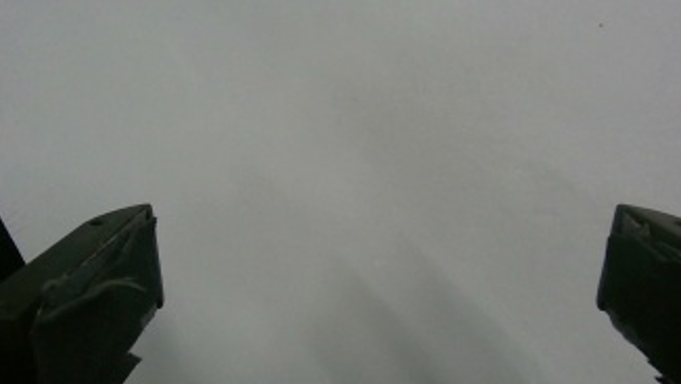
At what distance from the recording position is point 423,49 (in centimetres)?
18.0

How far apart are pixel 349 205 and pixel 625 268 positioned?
0.287ft

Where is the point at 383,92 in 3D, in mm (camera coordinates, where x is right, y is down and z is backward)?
(16, -37, -172)

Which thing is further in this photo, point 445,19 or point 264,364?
point 445,19

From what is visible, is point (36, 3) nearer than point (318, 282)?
No

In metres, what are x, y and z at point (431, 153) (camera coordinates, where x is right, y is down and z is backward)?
(0.032, -0.014, -0.161)

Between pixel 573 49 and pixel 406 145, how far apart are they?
0.080 meters

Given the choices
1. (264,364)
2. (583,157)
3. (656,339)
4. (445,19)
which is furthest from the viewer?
(445,19)

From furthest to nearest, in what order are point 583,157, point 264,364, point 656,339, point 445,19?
1. point 445,19
2. point 583,157
3. point 264,364
4. point 656,339

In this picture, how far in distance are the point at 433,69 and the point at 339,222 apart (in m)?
0.072

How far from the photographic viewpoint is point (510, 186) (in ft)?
0.509

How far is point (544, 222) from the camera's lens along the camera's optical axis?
0.149 metres

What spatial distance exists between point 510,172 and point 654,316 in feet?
0.285

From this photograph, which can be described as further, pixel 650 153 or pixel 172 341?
pixel 650 153

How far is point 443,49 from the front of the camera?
0.180 m

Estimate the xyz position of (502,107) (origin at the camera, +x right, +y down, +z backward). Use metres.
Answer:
(0.060, -0.031, -0.168)

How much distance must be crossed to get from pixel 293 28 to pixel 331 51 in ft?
0.065

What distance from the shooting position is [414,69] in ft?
0.576

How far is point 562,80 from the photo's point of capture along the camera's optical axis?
0.565 ft

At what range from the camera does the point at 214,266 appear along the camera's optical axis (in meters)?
0.146

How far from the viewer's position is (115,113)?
0.557 feet

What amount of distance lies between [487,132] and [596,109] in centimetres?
4.2

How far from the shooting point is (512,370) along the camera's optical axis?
0.131 metres
